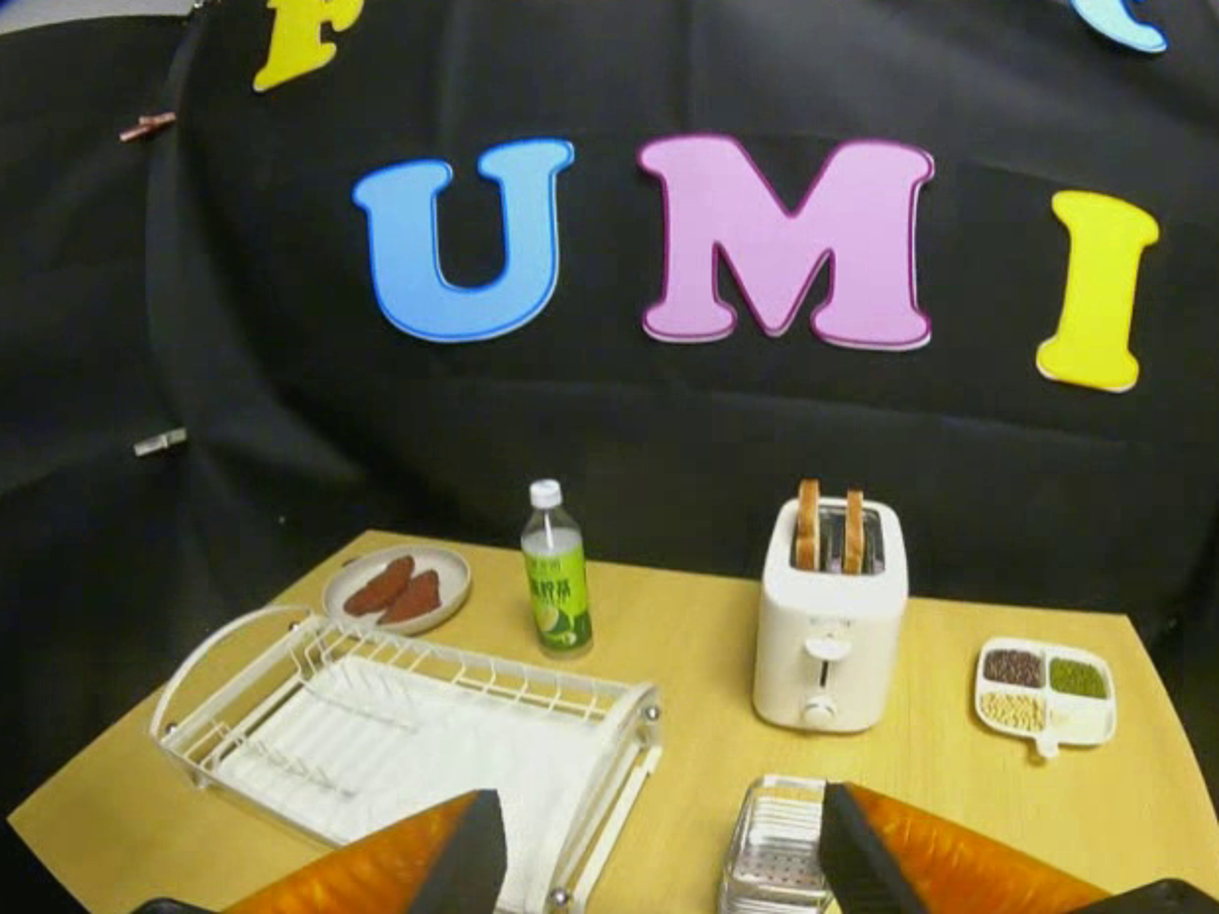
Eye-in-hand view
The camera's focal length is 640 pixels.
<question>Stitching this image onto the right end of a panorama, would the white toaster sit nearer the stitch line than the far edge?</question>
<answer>no</answer>
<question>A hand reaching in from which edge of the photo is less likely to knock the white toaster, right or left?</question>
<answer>left</answer>
